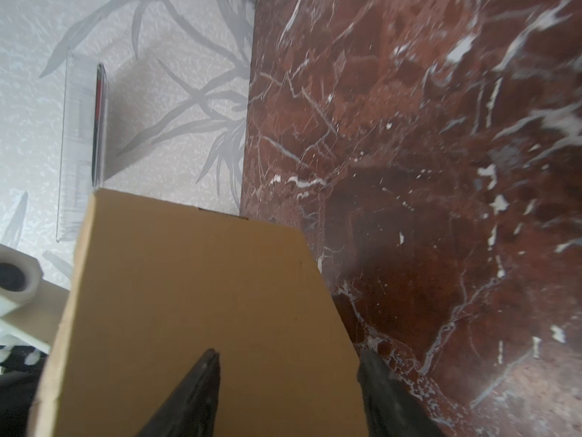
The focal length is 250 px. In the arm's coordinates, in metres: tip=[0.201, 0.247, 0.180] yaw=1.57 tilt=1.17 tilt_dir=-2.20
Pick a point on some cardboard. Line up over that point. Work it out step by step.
Cardboard: pixel (189, 279)
Where the gripper would land: (502, 311)
Offset right in the image ≈ -0.067 m
Offset up in the image ≈ 0.023 m
Image right, in the arm's axes = (cos(yaw), sin(yaw)) = (cos(1.57), sin(1.57)) = (0.001, 1.000)
Image up, in the arm's axes = (-sin(yaw), cos(yaw)) = (-1.000, 0.001)
Move = offset right × image right + offset up × image up = -0.067 × (0.001, 1.000) + 0.023 × (-1.000, 0.001) = (-0.023, -0.067) m
New position = tip + move = (0.201, 0.247) + (-0.023, -0.067) = (0.178, 0.180) m
Distance to move = √((-0.023)² + (-0.067)²) = 0.071 m
Already lined up (within 0.02 m)? 0.071 ≥ 0.02, so no
